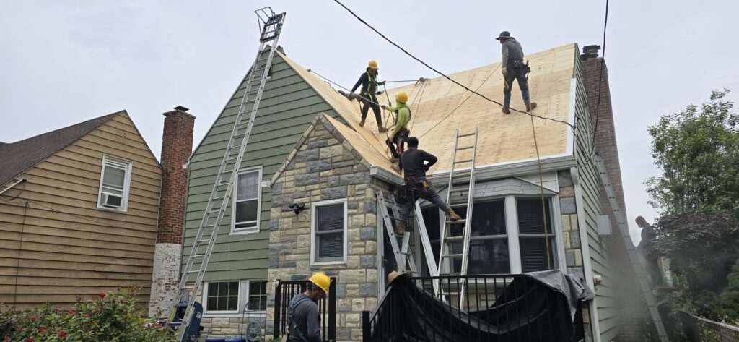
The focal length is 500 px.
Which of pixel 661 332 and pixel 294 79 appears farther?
pixel 294 79

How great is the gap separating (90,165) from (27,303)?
12.3 feet

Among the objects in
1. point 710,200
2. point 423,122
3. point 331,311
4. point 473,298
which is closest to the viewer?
point 331,311

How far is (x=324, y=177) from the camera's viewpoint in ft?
28.1

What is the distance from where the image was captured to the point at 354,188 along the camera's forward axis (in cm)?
818

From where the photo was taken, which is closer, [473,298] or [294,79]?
[473,298]

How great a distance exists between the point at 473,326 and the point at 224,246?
25.0 ft

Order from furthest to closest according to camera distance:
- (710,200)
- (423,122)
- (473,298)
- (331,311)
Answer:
(710,200), (423,122), (473,298), (331,311)

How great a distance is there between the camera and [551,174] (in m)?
7.93

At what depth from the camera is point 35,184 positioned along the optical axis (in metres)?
12.0

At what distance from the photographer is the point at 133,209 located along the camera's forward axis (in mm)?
14172

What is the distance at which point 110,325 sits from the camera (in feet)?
21.8

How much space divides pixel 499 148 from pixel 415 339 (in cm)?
451

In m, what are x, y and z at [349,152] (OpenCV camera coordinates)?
(-0.33, -0.31, 8.41)

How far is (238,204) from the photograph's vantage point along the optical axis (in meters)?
11.5

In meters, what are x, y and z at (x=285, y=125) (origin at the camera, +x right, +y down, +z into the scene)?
(-1.94, -1.05, 11.59)

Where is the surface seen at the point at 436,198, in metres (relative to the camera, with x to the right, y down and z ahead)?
(1.03, 0.42, 7.65)

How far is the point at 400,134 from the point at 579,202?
3.26m

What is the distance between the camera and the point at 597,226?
952cm

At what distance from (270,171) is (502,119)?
5.13 m

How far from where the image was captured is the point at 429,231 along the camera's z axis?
8.92 m

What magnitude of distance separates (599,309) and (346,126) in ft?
17.8
